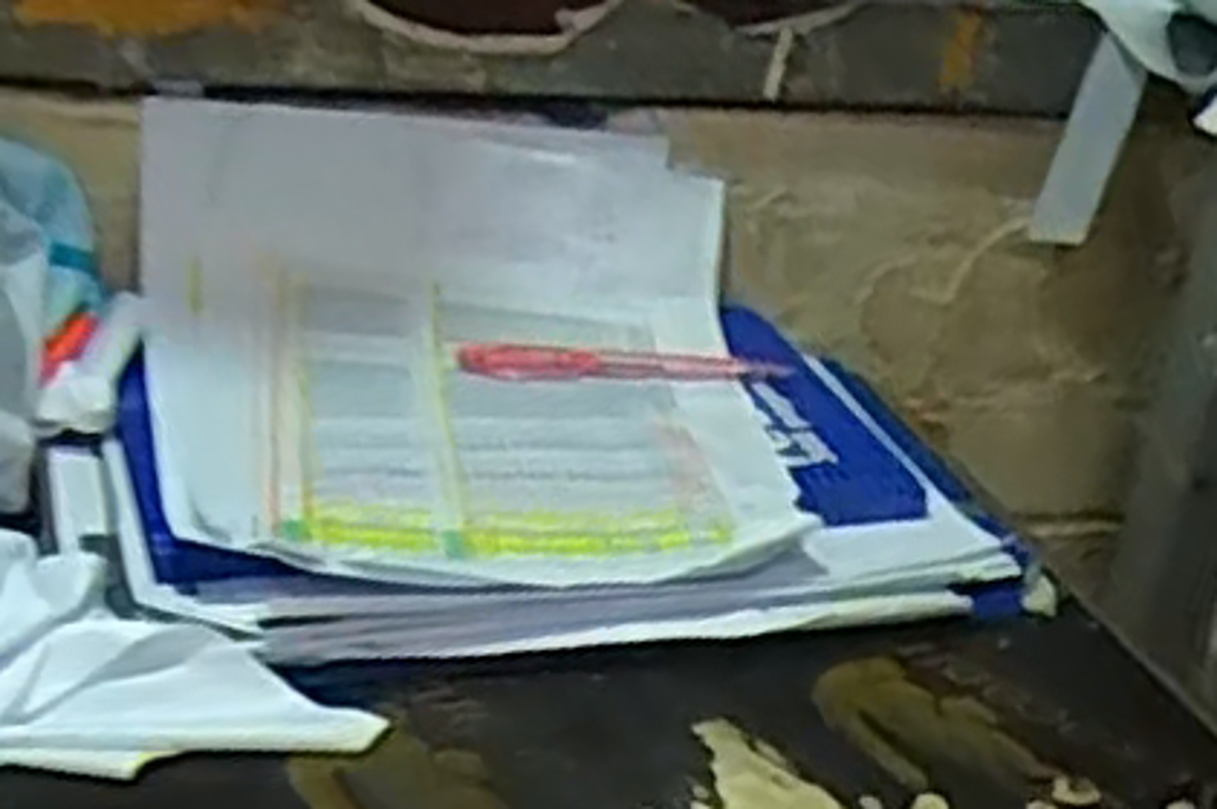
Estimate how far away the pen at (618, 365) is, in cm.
74.3
